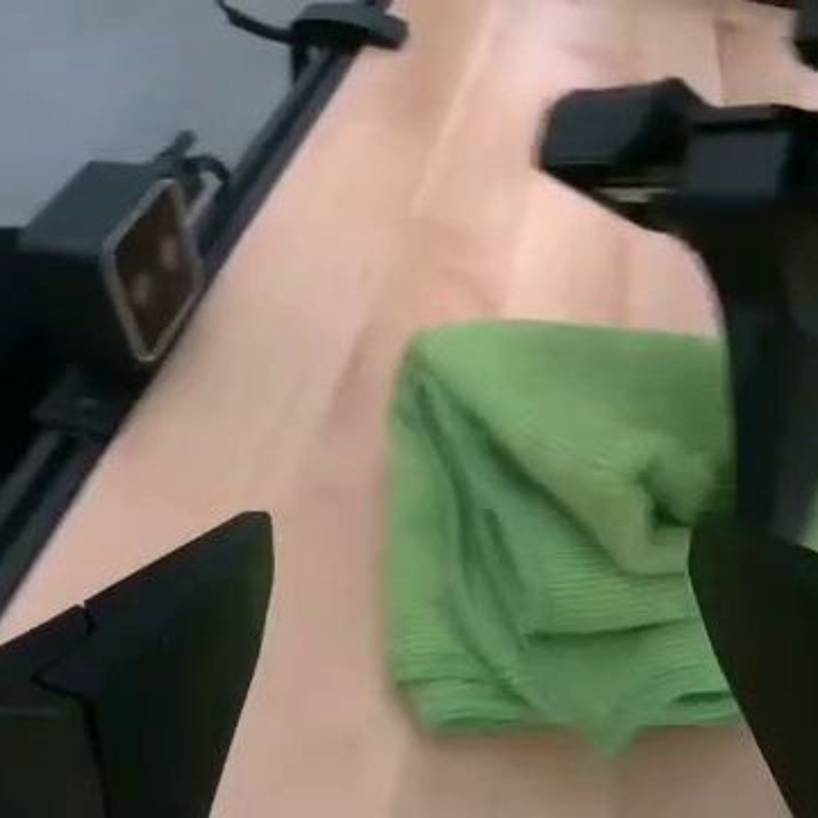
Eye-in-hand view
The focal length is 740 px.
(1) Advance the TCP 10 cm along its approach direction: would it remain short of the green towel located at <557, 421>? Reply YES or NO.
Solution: NO.
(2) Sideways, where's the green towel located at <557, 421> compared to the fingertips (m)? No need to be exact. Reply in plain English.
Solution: The lateral offset of the green towel located at <557, 421> from the gripper fingertips is 0.02 m right.
